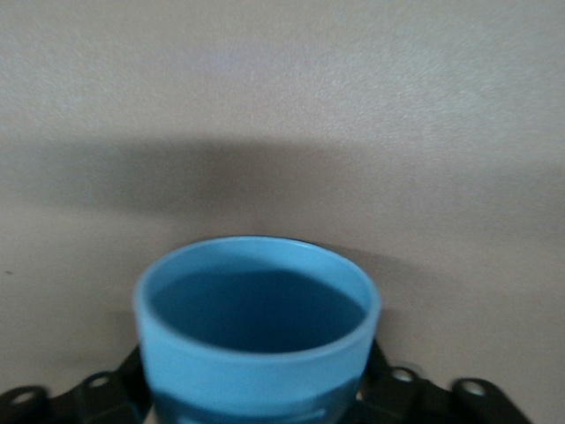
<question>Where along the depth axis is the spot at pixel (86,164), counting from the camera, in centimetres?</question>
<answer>15.1 centimetres from the camera.</answer>
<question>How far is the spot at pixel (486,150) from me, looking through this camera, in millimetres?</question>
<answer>I'd estimate 139 millimetres.</answer>
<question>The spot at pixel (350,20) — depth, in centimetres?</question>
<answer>13.1 centimetres or so.</answer>
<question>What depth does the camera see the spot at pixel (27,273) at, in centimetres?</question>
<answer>Around 16.4 centimetres.</answer>
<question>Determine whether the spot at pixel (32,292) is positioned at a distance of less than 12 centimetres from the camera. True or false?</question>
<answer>false</answer>
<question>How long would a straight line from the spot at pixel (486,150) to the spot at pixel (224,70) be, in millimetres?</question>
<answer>It's about 112 millimetres.</answer>
